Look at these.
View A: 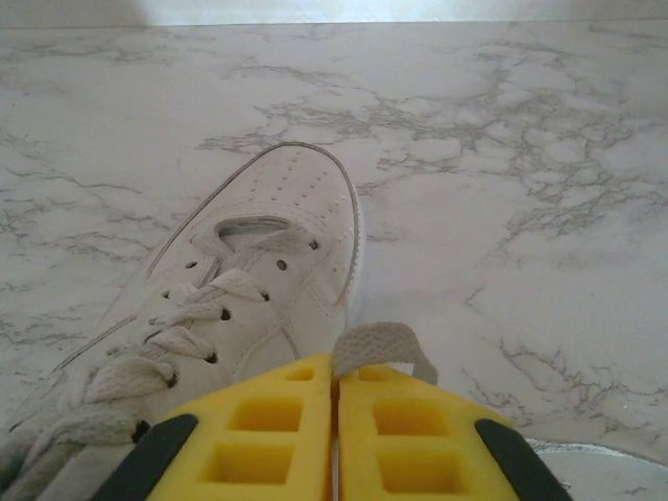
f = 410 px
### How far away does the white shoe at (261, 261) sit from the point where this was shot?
12.4 cm

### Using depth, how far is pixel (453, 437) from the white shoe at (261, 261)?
7.9 cm

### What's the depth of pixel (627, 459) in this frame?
16.7 cm

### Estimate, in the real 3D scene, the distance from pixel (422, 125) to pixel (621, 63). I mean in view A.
23.3 cm

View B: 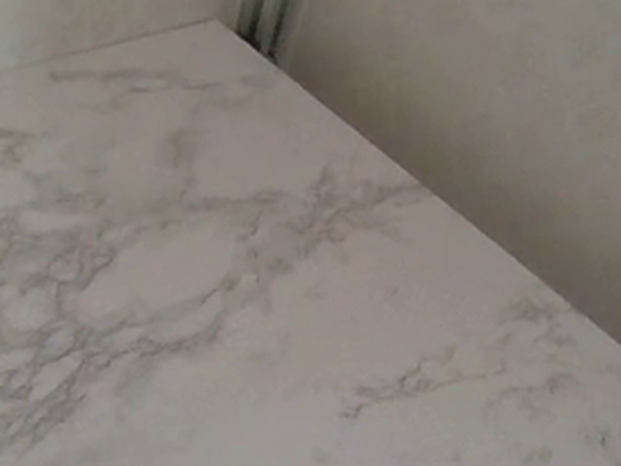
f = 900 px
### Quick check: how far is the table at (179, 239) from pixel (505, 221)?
26.7 cm

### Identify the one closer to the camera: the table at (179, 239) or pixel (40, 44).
the table at (179, 239)

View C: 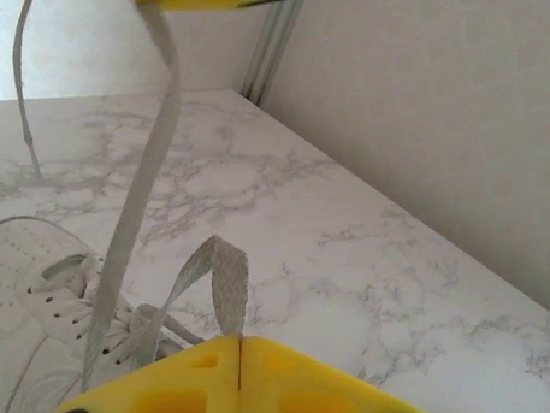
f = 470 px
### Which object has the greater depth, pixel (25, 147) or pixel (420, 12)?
pixel (420, 12)

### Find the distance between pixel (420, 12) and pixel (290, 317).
46.9 cm

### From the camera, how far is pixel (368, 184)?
74.4 cm

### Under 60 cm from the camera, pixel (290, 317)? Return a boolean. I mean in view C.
true

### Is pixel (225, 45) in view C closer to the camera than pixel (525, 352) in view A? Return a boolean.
false

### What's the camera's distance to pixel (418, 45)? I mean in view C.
66.1 cm

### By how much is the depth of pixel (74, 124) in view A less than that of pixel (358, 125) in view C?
46.4 cm

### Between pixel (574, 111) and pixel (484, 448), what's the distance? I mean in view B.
25.4 cm

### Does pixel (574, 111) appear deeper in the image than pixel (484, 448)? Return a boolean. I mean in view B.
true

